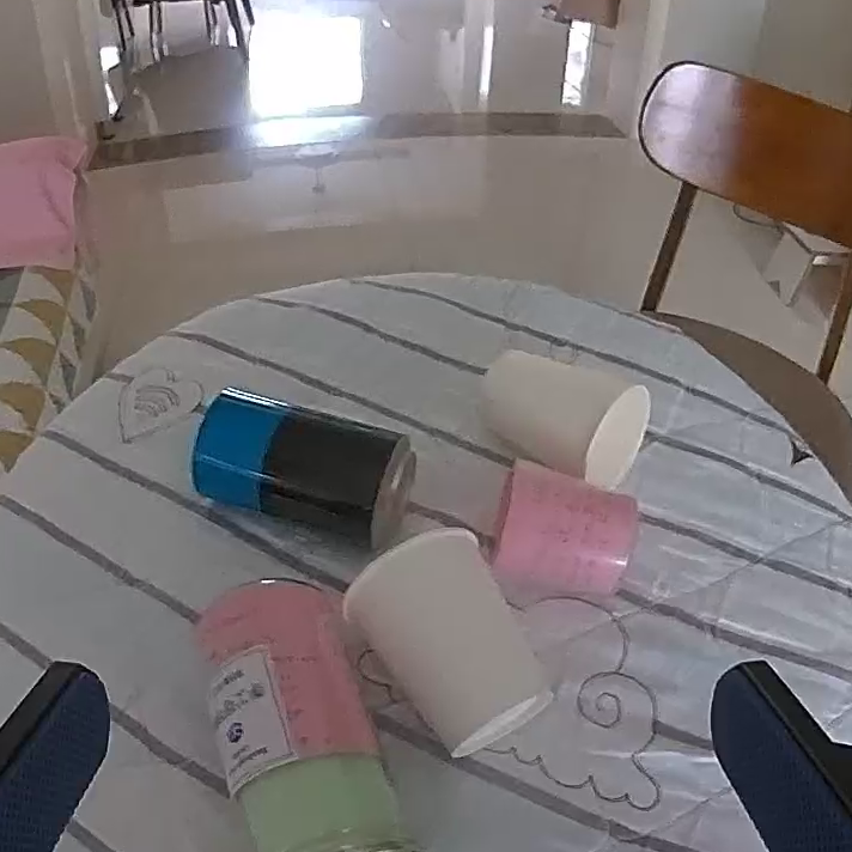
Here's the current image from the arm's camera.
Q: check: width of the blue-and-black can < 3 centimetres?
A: nope
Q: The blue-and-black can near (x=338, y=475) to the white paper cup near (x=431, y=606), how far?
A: about 9.4 centimetres
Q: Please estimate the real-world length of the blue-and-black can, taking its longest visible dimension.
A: about 11.9 centimetres
